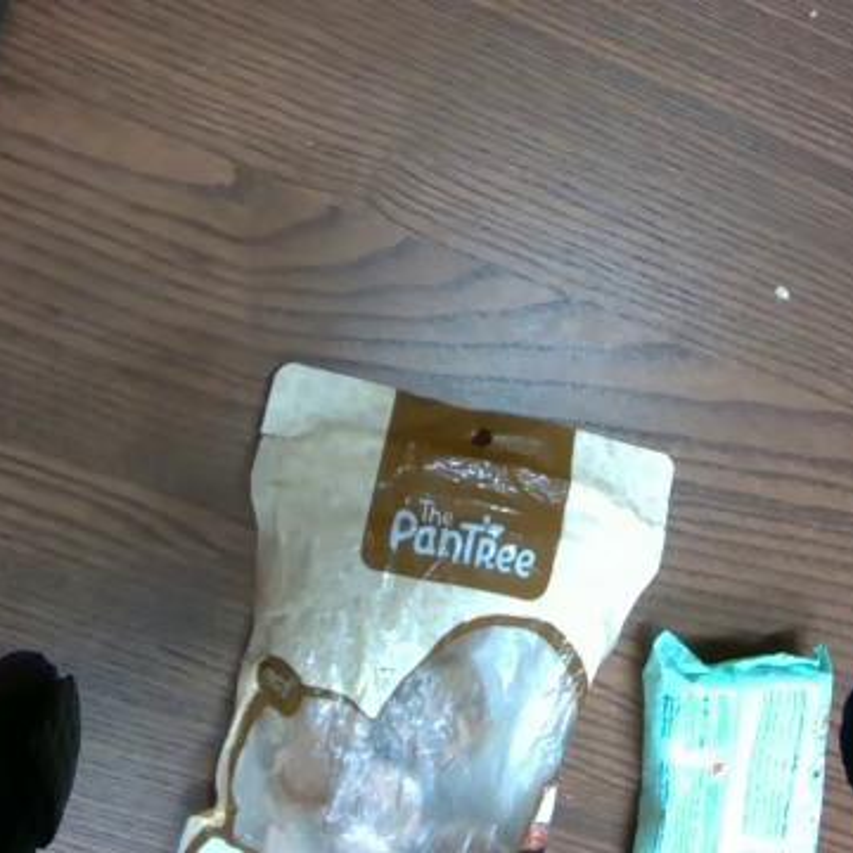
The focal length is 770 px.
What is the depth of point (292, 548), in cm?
26.6
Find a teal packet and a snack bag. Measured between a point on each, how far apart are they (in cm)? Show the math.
Teal packet: at (735, 714), depth ≈ 28.8 cm
Snack bag: at (463, 524), depth ≈ 27.0 cm
Offset across the image ≈ 12.7 cm
Depth offset = 28.8 − 27.0 = 1.8 cm
Total distance = √(offset across the image² + depth offset²) = √(12.7² + 1.8²) = 12.8 cm
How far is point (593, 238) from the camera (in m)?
0.299
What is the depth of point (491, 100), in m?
0.291
